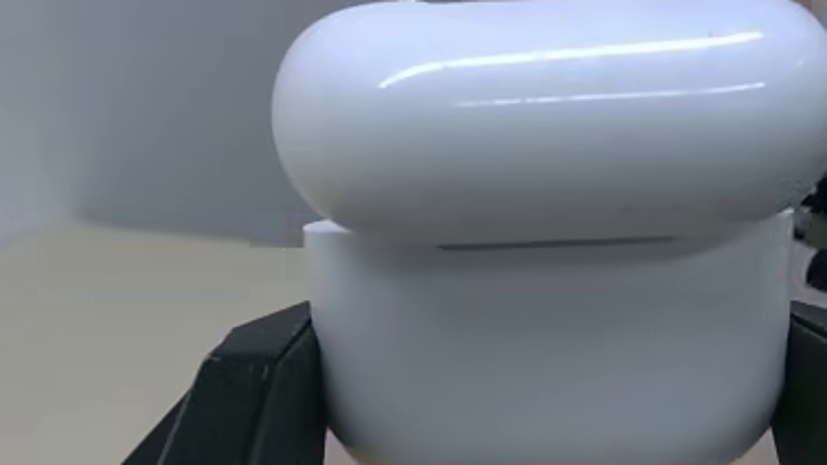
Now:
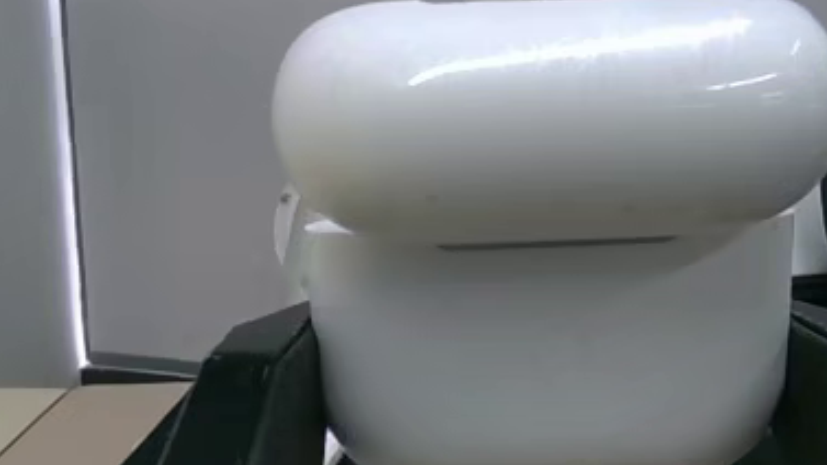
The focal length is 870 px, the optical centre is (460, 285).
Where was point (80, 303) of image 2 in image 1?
hidden
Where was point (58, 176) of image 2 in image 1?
hidden
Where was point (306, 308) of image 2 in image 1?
on the gripper
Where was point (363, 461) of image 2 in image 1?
on the gripper
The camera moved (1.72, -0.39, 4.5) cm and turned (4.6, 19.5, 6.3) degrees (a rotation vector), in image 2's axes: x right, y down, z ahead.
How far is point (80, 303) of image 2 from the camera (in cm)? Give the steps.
Match in image 1: hidden, so can't triangulate
Depth by eye: about 128.5 cm
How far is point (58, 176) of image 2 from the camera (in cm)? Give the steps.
Match in image 1: hidden, so can't triangulate
Depth by eye: about 122.1 cm
